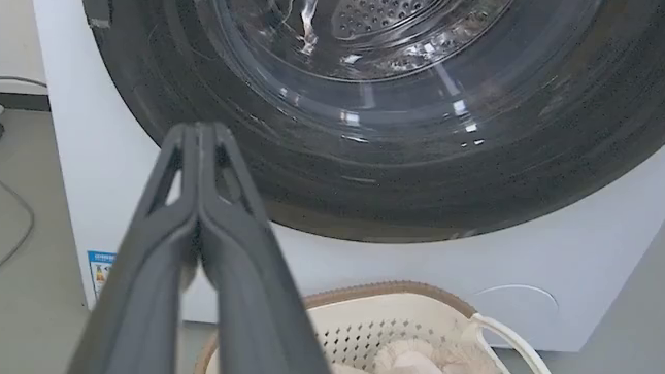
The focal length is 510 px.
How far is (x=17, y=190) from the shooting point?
83.0cm

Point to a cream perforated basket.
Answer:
(535, 358)

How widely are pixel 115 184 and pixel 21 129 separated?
658mm

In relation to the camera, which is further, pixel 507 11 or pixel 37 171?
pixel 37 171

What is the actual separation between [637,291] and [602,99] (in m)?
0.532

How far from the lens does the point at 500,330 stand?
553 millimetres

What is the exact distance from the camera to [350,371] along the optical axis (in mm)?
547

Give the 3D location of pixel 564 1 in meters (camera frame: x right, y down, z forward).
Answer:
(0.188, -0.153, 0.443)

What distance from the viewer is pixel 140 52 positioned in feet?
1.254

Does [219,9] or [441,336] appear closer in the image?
[219,9]

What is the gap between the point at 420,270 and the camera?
23.74 inches

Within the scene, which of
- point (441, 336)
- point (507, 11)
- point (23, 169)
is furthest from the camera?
point (23, 169)

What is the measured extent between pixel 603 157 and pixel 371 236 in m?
0.202

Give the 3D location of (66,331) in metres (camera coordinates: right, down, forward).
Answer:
(-0.346, 0.195, 0.638)

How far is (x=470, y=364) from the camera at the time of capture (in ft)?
1.842

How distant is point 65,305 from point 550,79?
0.640 m

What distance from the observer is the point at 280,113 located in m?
0.467

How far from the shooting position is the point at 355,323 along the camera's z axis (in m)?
0.581

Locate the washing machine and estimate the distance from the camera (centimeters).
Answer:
[51, 8], 37.4 centimeters
